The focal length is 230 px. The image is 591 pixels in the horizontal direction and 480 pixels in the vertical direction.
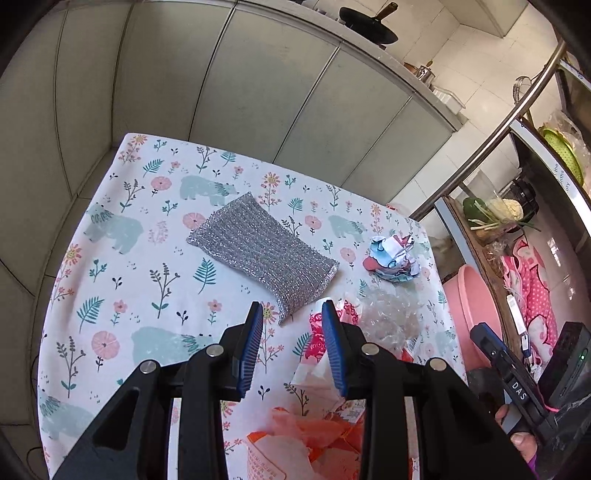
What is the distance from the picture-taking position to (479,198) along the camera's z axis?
50.7cm

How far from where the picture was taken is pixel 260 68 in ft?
2.01

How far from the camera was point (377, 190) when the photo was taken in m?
1.24

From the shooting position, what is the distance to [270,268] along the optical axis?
20.6 centimetres

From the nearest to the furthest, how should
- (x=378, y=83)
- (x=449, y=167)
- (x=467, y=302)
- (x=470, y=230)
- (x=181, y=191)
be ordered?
(x=181, y=191) → (x=467, y=302) → (x=470, y=230) → (x=378, y=83) → (x=449, y=167)

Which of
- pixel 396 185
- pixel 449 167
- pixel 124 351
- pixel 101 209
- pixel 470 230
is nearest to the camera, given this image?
pixel 124 351

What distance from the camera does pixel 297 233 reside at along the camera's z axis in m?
0.26

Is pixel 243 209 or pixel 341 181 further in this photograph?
pixel 341 181

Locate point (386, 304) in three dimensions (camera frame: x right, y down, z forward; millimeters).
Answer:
(79, 46, 180)

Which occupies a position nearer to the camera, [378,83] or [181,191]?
[181,191]

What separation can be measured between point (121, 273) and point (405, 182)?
1.38m

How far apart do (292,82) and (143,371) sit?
3.005 feet

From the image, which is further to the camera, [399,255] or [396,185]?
[396,185]

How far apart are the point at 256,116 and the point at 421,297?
85.1 cm

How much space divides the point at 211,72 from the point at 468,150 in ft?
3.99

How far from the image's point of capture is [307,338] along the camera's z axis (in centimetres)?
19.2

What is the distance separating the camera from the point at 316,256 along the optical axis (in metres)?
0.24

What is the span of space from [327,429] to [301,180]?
0.28 m

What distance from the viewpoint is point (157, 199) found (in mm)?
194

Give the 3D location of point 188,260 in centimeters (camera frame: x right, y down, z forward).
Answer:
(-9.0, 0.7, 18.0)

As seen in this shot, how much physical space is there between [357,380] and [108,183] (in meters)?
0.26

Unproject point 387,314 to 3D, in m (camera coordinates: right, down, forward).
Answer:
(0.077, 0.052, 0.172)

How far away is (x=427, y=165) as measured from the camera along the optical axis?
3.524ft
